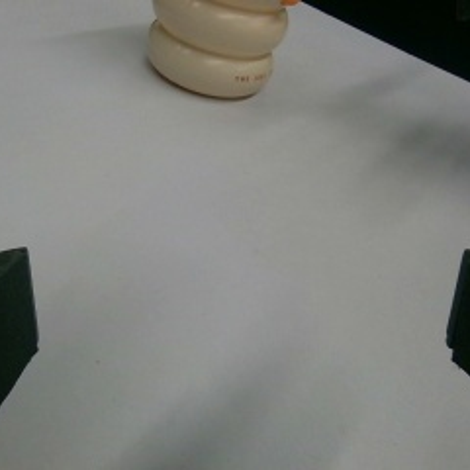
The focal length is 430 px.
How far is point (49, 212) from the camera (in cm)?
20.8
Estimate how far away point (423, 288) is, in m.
0.233
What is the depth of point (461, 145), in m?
0.374
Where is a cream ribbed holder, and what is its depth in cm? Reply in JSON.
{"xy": [216, 38], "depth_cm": 29.1}
